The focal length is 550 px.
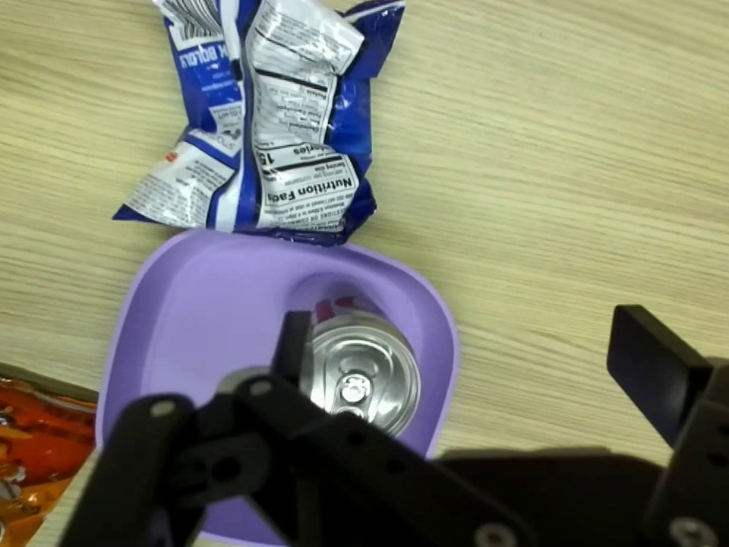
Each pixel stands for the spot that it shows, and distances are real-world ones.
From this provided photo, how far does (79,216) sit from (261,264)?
0.330ft

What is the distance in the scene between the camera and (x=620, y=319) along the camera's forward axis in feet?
0.507

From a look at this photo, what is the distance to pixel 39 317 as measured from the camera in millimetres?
307

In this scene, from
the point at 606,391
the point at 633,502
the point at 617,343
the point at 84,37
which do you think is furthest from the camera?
the point at 606,391

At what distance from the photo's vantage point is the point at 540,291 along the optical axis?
0.340 metres

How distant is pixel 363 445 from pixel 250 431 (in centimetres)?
2.9

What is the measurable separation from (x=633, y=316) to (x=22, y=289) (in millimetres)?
301

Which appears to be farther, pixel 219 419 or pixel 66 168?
pixel 66 168

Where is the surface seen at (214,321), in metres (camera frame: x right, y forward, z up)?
(-0.085, 0.315, -0.027)

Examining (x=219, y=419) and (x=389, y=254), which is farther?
(x=389, y=254)

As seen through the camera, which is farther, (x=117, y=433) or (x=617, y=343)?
(x=617, y=343)

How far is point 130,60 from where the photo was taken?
0.928 feet

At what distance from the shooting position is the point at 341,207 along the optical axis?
26.1 cm

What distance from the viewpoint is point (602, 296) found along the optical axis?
1.134ft

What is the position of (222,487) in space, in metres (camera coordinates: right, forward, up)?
(-0.026, 0.100, -0.039)

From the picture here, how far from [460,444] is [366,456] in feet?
0.949

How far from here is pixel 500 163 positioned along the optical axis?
319mm

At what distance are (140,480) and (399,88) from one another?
26.0cm

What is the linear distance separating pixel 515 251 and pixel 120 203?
22.6cm

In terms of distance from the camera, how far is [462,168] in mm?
317

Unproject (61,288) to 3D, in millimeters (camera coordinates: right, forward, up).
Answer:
(-168, 304, -8)

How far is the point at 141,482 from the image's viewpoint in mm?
85

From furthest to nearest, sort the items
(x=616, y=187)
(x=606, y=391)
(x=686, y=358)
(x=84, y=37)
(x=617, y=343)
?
(x=606, y=391), (x=616, y=187), (x=84, y=37), (x=617, y=343), (x=686, y=358)
